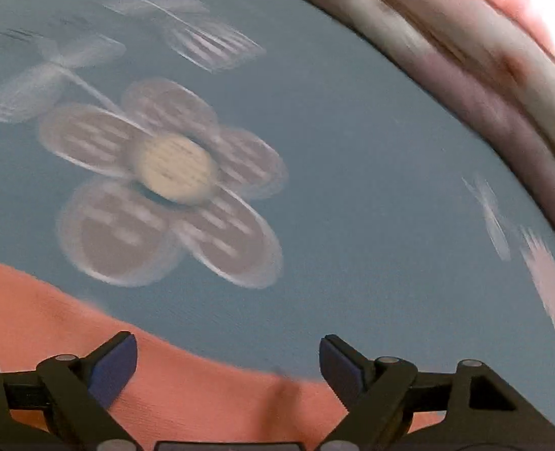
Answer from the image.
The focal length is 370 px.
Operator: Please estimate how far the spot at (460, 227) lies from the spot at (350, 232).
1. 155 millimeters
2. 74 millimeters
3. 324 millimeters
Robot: 1
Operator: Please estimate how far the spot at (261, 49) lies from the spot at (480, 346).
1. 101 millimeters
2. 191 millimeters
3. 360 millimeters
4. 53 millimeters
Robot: 3
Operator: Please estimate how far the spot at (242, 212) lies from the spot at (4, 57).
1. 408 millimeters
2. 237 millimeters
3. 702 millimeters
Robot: 2
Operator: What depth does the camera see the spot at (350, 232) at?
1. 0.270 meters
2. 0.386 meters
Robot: 1
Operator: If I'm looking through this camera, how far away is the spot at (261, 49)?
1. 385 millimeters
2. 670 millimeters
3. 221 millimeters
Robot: 1
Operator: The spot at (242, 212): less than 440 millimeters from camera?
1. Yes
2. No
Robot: 1
